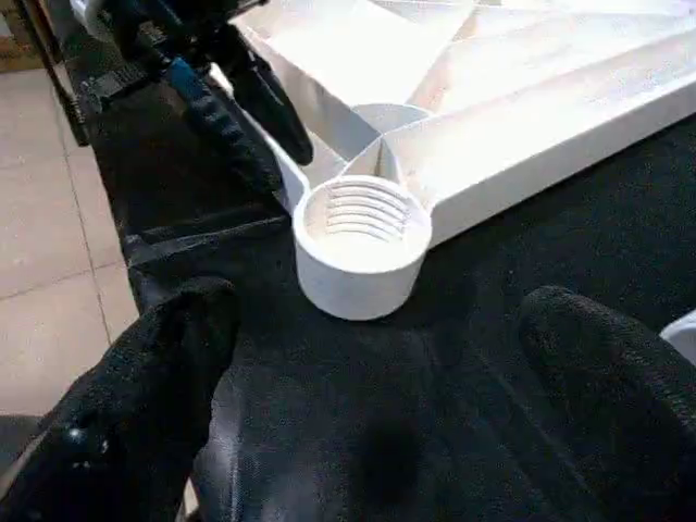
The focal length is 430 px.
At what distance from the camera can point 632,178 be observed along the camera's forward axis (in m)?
0.310

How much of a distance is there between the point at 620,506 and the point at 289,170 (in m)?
0.212

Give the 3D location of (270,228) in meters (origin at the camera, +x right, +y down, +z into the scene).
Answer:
(-0.046, -0.021, 0.254)

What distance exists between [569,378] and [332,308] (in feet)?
0.467

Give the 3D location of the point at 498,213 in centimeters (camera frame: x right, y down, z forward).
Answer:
(9.6, -3.2, 27.5)

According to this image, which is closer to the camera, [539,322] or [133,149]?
[539,322]

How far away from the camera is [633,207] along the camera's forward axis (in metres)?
0.289

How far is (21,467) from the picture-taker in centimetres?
5.4

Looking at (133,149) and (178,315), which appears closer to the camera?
(178,315)

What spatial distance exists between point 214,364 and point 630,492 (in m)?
0.074

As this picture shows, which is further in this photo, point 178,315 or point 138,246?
point 138,246

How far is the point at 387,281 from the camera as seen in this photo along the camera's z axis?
19.7cm

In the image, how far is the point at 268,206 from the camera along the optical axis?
0.878ft

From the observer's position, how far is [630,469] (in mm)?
64

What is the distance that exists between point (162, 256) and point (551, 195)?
25.1 cm

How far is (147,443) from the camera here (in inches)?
2.53

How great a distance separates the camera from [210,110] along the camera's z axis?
241 mm
